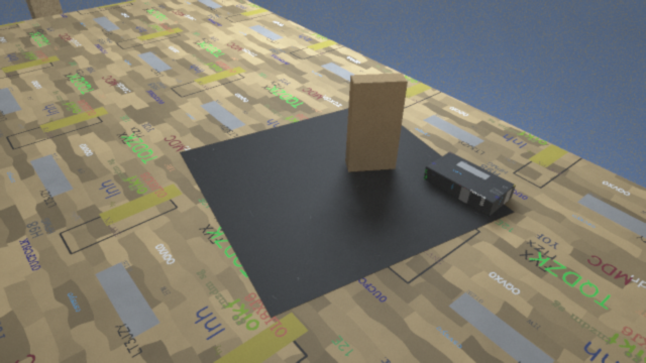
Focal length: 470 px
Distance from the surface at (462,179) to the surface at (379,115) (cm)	11.3
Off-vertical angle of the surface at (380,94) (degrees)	0
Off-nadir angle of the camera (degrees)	52
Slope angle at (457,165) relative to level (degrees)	0
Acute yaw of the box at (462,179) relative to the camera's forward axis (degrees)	44
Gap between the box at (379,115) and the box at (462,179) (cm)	3.5
